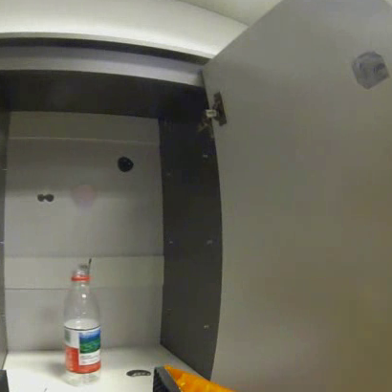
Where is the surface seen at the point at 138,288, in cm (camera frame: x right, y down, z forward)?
(-12.4, 23.8, 65.9)

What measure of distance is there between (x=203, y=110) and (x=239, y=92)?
115 mm

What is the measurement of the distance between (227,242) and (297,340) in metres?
0.193

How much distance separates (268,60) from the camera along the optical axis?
371 millimetres

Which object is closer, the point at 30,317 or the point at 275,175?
the point at 275,175

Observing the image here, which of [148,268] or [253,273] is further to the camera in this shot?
[148,268]

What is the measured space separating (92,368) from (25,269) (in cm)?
27.7

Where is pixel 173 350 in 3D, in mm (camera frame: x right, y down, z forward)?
(-24, 368, 580)

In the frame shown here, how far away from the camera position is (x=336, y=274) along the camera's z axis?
0.274 metres

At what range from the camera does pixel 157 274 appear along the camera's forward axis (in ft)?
2.258

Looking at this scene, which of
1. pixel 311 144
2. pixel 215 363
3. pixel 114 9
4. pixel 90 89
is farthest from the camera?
pixel 114 9

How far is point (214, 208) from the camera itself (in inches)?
19.59

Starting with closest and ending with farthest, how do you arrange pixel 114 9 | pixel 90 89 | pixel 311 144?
pixel 311 144, pixel 90 89, pixel 114 9

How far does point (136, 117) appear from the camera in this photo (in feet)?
2.418

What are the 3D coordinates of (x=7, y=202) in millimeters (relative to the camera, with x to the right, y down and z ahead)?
(-391, 8, 550)

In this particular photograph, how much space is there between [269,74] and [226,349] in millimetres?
423

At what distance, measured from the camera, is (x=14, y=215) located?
1.814 feet

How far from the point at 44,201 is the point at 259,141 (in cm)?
46.1

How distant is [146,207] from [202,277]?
27.0 centimetres

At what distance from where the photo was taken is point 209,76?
50.2 centimetres

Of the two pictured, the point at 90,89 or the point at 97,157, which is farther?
the point at 97,157

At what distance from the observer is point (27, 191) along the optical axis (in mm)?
578

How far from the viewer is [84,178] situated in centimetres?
64.8
